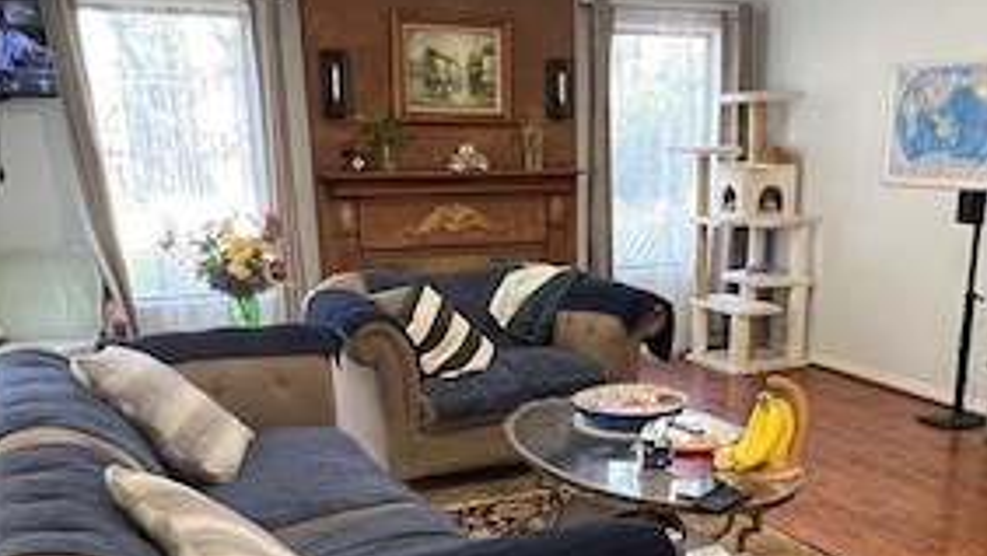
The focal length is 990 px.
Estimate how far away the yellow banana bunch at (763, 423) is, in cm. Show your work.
Edges: (790, 379), (726, 473)
True size ≈ 31.7 cm
Size in pixels = √((790 - 726)² + (473 - 379)²) = 114 px
Depth = focal length × true size / size in pixels = 990 × 31.7 / 114 = 275.3 cm
